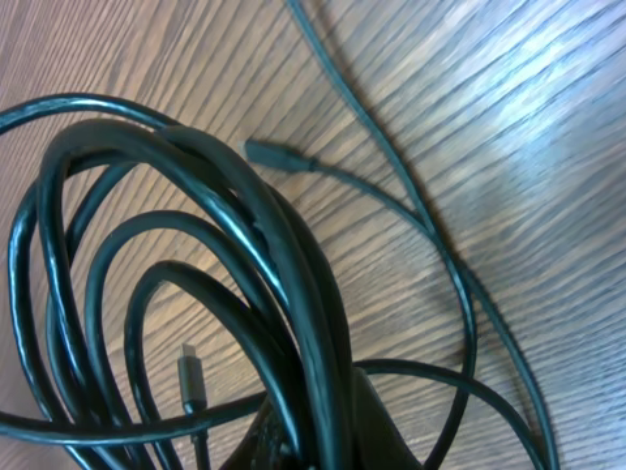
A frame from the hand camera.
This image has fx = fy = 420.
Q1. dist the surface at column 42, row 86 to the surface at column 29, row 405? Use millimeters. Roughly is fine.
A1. 291

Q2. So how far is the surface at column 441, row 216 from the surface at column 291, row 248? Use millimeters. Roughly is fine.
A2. 104

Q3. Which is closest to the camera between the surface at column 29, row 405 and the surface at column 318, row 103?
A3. surface at column 318, row 103

